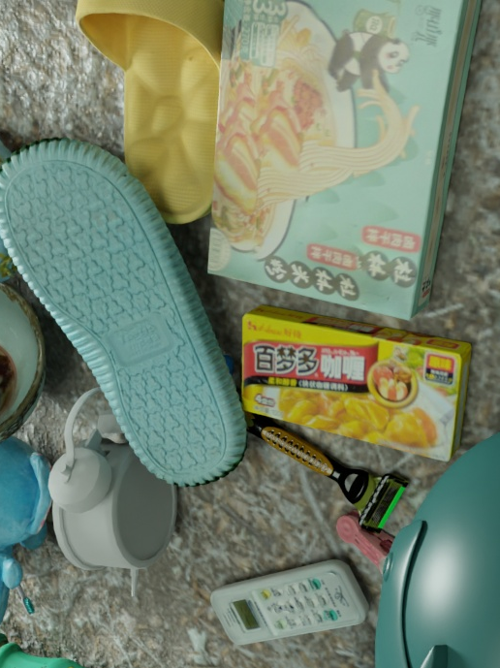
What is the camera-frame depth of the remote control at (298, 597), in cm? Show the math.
Opposite edges: (220, 621), (361, 588)
True size across the view ≈ 11.2 cm
Size in the image = √((361 − 220)² + (621 − 588)²) = 145 px
Focal length ≈ 890 px
Distance = focal length × true size / size in the image = 890 × 11.2 / 145 = 68.7 cm
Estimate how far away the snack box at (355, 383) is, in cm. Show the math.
Opposite edges: (240, 360), (464, 404)
True size across the view ≈ 15.3 cm
Size in the image = √((464 − 240)² + (404 − 360)²) = 228 px
Distance = focal length × true size / size in the image = 890 × 15.3 / 228 = 59.7 cm
